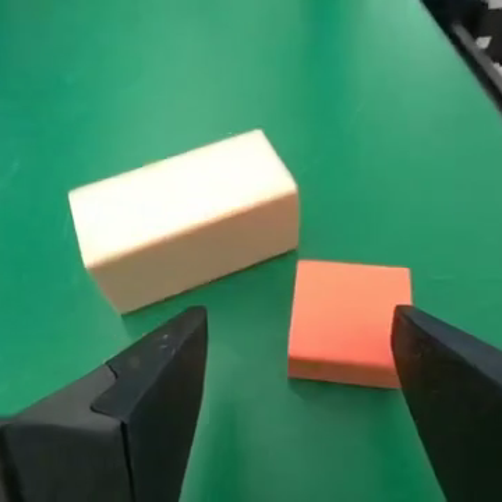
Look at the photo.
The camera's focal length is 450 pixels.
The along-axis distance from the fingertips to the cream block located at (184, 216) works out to 21mm.
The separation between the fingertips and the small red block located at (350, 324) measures 14mm.
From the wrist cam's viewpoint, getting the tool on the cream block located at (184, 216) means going up.
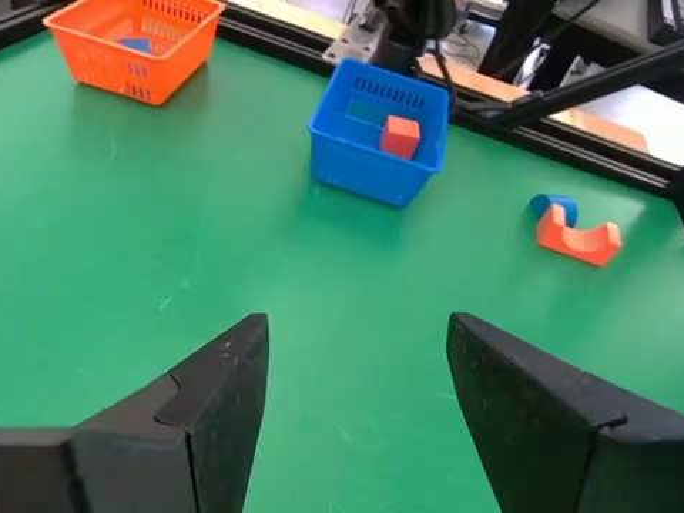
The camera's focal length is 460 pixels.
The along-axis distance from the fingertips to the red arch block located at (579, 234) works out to 301mm.
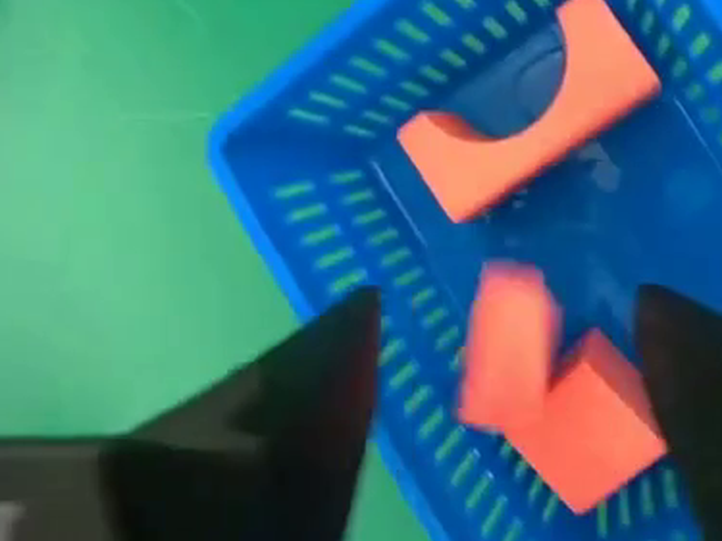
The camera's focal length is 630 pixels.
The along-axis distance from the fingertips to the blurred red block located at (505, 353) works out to 30mm.
